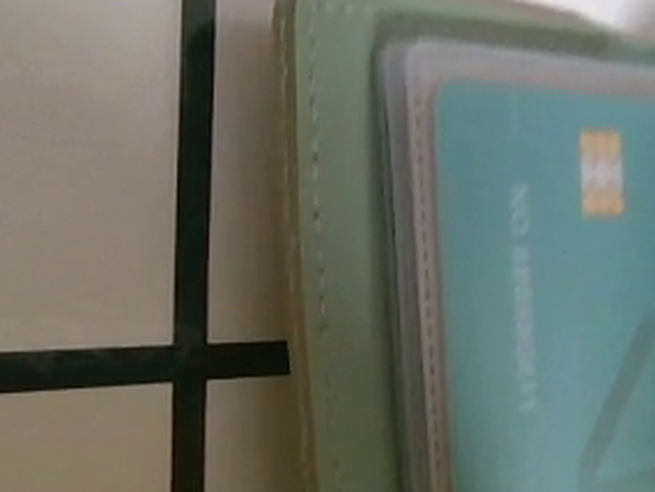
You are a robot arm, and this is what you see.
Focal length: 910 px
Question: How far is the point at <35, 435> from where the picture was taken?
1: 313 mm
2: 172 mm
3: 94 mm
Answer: 3

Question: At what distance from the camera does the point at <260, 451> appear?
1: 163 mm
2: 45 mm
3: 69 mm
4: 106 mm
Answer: 4

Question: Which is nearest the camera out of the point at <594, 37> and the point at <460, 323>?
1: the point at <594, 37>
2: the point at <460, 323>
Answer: 2

